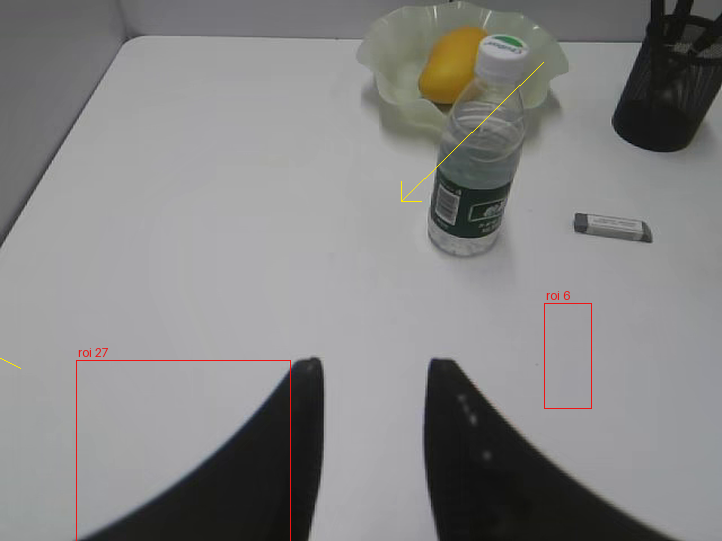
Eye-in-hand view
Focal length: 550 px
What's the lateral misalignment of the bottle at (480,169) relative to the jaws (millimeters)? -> About 79 mm right.
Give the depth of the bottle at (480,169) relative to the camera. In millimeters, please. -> The camera is 388 mm from the bottle at (480,169).
